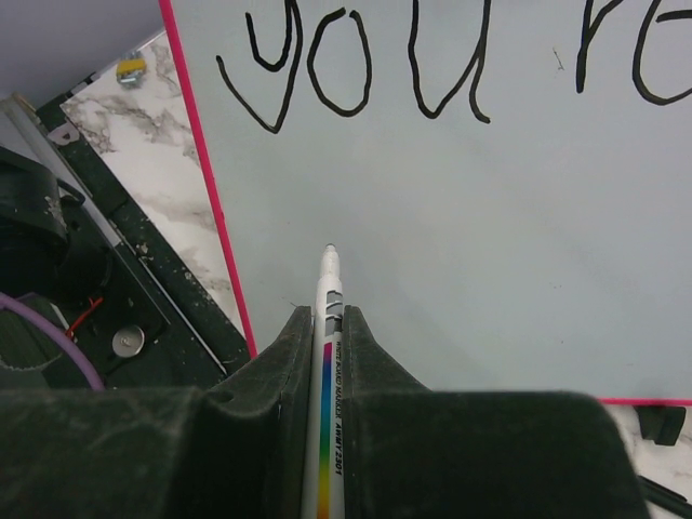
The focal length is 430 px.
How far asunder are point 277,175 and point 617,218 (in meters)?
0.18

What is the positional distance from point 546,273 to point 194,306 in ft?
0.99

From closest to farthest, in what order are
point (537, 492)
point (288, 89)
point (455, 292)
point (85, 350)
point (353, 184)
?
point (537, 492), point (288, 89), point (353, 184), point (455, 292), point (85, 350)

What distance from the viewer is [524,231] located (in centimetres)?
23.4

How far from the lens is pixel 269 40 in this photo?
0.640 ft

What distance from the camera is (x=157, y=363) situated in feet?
1.22

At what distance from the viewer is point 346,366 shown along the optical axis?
0.10m

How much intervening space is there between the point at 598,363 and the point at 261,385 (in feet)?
0.91

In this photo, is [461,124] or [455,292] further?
[455,292]

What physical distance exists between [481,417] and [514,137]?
20.0 cm

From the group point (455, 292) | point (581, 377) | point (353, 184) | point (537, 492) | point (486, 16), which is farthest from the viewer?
point (581, 377)

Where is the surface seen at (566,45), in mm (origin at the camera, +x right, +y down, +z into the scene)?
(96, -95, 185)

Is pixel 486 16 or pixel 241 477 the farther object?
pixel 486 16

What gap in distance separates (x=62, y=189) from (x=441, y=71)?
1.385 feet

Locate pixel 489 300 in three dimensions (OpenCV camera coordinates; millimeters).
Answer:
(86, 23, 260)

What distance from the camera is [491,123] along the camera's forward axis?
20.5 centimetres

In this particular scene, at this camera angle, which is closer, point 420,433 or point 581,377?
point 420,433

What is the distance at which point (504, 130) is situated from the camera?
0.676 feet

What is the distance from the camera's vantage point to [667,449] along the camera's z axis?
30.2 centimetres

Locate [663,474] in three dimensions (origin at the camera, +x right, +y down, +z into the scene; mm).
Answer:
(222, 150, 296)

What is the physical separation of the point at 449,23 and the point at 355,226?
109 millimetres

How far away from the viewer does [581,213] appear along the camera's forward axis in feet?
0.74

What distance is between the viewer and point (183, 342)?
0.38 m
